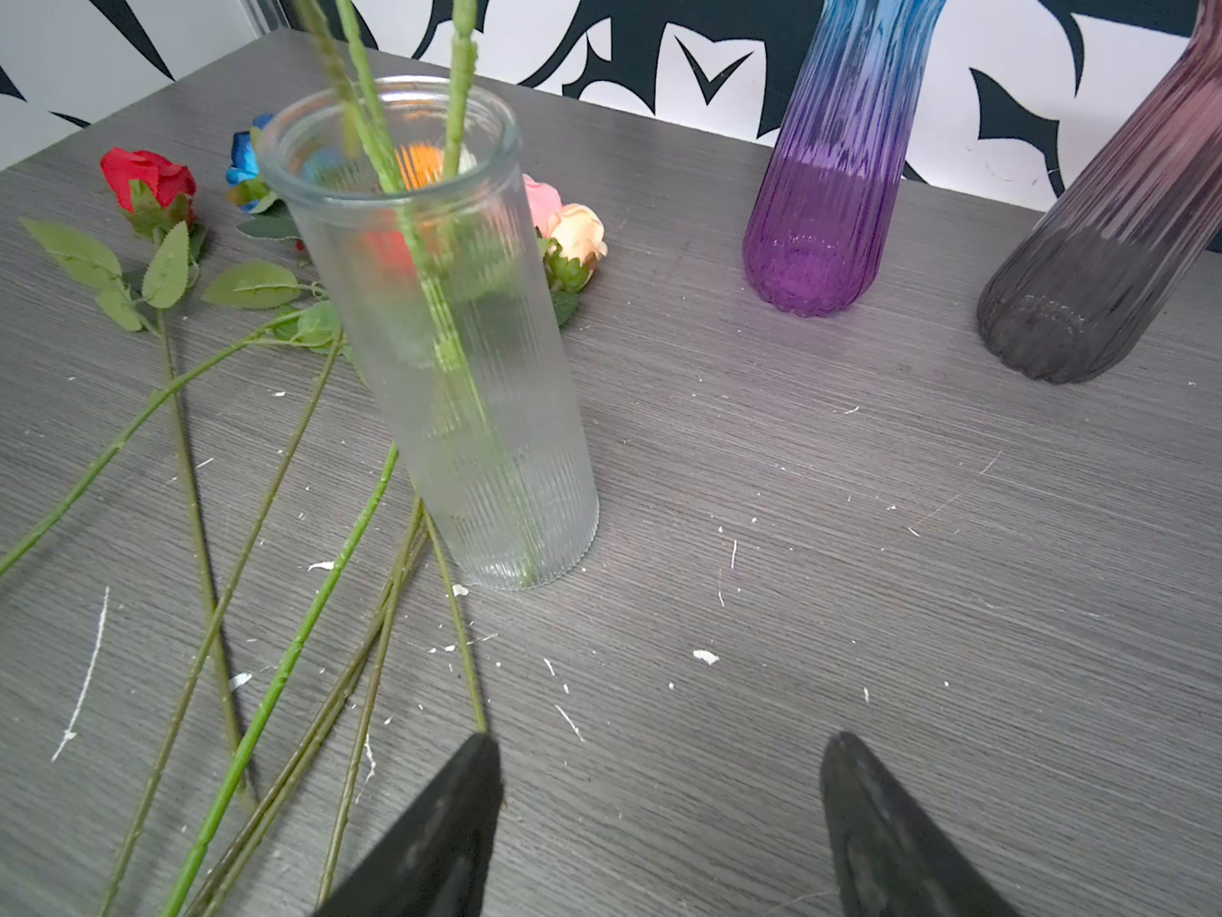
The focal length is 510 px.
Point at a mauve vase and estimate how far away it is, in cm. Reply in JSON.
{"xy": [1072, 300], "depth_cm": 33.4}
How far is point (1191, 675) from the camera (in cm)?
27.0
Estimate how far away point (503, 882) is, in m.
0.215
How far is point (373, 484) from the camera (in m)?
0.313
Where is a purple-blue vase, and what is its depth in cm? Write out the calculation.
Location: (828, 192)
Edges: (779, 134), (903, 165)
Apparent size = √((903 - 779)² + (165 - 134)²) = 128 px
Physical size ≈ 8.3 cm
Depth = focal length · physical size / apparent size = 510 · 8.3 / 128 = 33.1 cm
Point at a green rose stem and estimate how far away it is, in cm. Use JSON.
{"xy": [181, 380], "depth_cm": 34.1}
